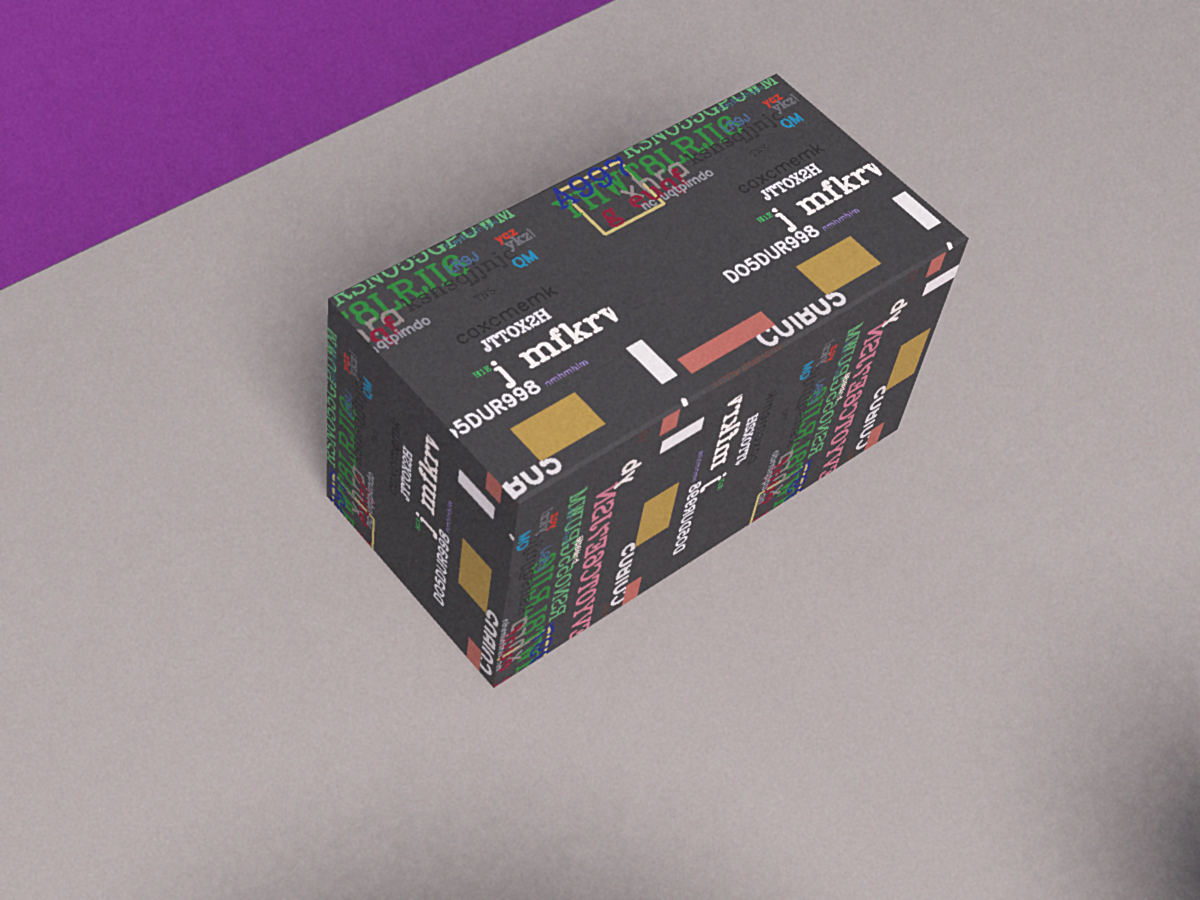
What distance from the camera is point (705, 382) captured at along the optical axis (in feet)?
1.336

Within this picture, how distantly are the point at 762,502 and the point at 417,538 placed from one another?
0.087 m

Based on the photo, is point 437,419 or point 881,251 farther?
point 881,251

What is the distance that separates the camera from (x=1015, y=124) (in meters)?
0.574

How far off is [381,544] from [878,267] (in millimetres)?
128

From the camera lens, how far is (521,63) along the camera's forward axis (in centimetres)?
56.6

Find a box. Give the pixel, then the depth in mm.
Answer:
[629, 368], 407 mm

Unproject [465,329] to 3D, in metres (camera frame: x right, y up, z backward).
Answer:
(-0.028, 0.025, -0.409)

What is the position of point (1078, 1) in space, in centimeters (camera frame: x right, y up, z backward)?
(14.8, 13.8, -61.2)

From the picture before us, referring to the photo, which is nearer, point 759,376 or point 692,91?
point 759,376

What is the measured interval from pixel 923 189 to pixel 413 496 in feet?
0.660

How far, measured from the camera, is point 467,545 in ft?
1.355

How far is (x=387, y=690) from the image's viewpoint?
1.431ft

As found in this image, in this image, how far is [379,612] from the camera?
0.448 metres

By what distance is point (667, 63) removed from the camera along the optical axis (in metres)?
0.573

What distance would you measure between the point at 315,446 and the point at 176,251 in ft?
0.237

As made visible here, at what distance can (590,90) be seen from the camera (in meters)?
0.562

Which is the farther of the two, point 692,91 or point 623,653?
point 692,91
